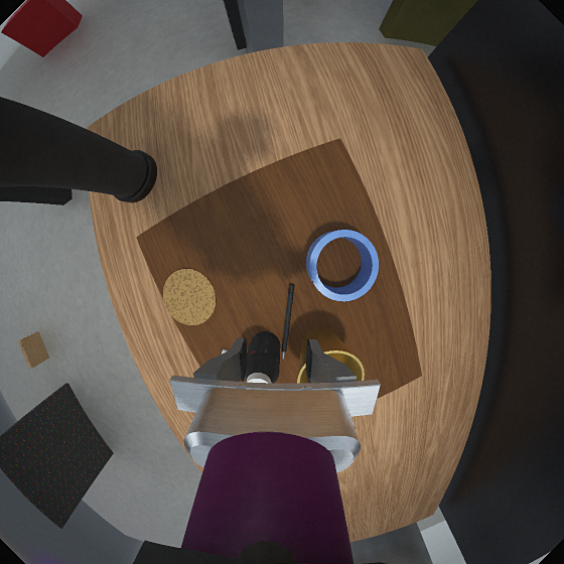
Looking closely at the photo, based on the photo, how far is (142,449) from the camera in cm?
131.6

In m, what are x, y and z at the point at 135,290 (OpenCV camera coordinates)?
(-0.256, 0.015, 0.360)

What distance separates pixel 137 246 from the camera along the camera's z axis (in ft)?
1.138

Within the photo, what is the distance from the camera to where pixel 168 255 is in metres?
0.347

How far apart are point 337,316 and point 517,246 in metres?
0.392

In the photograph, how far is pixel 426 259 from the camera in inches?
13.64

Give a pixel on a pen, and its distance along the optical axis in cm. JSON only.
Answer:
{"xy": [287, 319], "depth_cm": 35.5}

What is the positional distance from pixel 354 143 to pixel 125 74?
1.641m

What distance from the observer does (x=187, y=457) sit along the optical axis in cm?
130.4

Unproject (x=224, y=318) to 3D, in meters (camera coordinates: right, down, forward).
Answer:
(-0.091, 0.058, 0.364)

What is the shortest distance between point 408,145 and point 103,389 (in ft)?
6.511

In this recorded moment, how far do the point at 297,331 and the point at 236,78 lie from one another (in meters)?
0.444

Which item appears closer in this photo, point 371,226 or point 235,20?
point 371,226

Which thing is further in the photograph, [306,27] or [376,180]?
[306,27]

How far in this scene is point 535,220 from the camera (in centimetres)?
23.1

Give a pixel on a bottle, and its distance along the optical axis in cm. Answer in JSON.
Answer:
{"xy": [263, 359], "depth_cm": 28.1}

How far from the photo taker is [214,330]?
368 millimetres

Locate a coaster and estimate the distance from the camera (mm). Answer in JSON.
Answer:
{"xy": [189, 296], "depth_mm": 354}

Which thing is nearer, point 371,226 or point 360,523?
point 371,226

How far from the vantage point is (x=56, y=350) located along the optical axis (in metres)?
1.178
